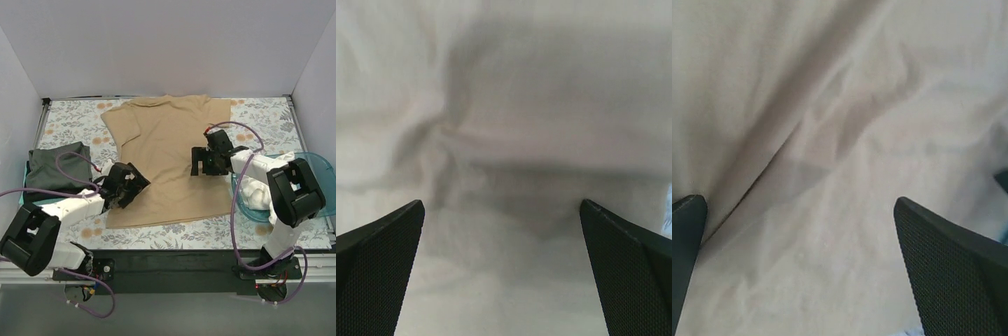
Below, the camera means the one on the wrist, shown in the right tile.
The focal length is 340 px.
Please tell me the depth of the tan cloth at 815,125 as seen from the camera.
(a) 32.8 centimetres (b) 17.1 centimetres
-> b
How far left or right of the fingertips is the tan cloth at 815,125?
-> Right: 0.9 centimetres.
